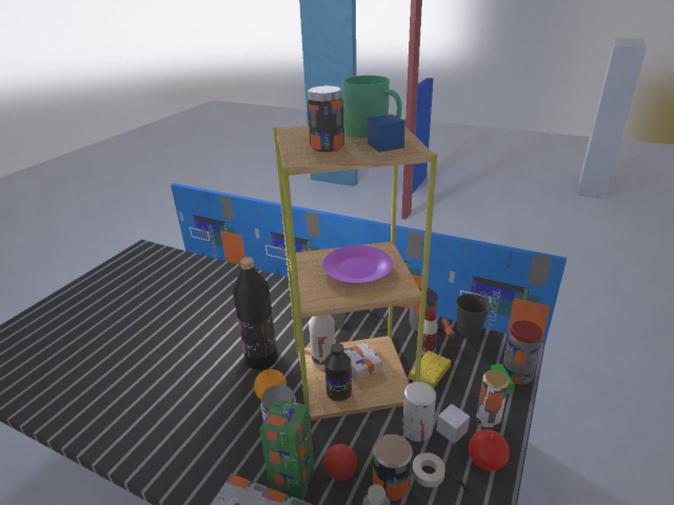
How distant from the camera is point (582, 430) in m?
1.84

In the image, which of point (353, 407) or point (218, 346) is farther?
point (218, 346)

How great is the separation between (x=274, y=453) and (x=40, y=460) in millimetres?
1426

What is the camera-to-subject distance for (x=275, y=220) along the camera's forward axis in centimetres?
181.9

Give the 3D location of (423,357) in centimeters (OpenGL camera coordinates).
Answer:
(22.4, -27.0, -123.4)

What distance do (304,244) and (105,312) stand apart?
0.71 metres

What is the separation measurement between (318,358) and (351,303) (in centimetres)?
30.5

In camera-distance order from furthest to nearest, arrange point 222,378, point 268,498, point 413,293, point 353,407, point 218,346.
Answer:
point 218,346 > point 222,378 > point 353,407 > point 413,293 > point 268,498

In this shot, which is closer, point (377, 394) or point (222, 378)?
point (377, 394)

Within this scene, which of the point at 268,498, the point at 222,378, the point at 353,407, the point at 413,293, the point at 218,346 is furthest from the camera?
the point at 218,346

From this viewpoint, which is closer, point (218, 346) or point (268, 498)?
point (268, 498)

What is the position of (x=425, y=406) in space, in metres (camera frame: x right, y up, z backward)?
(0.184, -0.319, -0.989)

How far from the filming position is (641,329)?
2.32 m

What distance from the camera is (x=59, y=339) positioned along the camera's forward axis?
138.5 centimetres

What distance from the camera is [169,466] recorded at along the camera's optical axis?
3.340 ft

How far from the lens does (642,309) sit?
245.0 cm

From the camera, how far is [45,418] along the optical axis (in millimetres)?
1140

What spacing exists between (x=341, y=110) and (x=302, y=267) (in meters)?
0.39

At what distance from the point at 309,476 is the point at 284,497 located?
0.10 meters

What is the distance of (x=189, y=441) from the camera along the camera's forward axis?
1.07 m

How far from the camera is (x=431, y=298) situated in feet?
4.31

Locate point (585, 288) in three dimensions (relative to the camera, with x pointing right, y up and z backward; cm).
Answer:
(135.8, -19.9, -262.0)

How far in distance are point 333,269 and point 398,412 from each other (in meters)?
0.38
